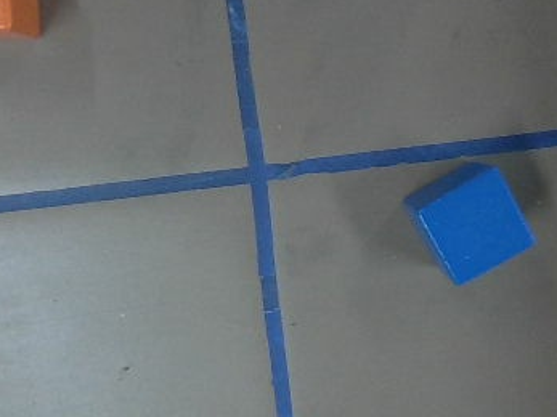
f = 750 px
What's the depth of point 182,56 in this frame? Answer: About 43.4 centimetres
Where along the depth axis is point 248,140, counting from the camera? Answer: About 44.1 centimetres
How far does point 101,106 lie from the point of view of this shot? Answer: About 43.7 centimetres
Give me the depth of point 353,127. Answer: About 44.0 centimetres
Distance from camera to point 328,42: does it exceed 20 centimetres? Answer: Yes
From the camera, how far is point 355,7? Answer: About 43.2 centimetres
